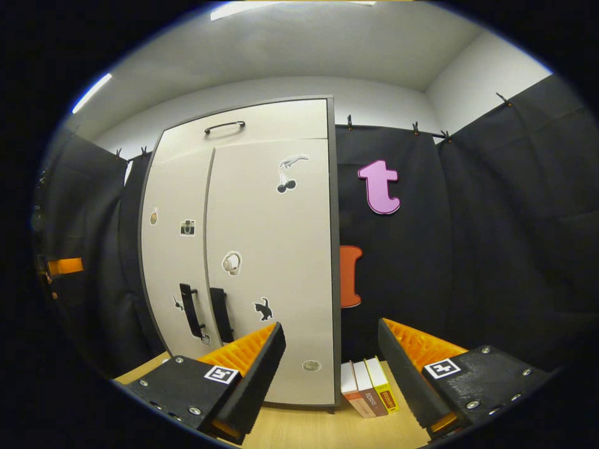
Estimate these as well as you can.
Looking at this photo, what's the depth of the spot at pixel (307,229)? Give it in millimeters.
369 mm
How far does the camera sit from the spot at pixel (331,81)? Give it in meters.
1.502 m
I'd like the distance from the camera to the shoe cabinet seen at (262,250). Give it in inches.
14.3 in
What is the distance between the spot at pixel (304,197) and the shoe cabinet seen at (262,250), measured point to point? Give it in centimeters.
13.7 cm
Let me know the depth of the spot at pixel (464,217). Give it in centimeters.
73.6 cm
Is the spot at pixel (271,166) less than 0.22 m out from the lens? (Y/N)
N
